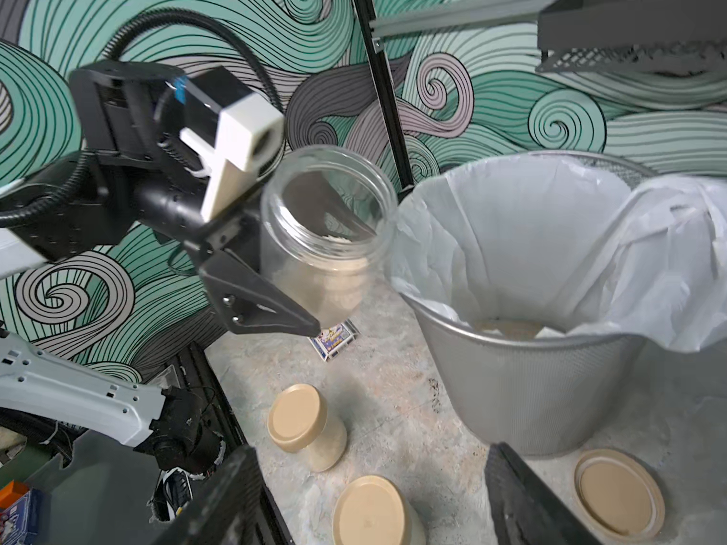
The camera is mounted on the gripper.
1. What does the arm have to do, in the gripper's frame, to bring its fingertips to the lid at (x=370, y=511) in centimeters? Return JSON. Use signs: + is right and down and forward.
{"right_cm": 0, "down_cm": 26, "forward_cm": 14}
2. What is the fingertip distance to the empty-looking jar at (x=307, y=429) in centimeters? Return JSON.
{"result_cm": 36}
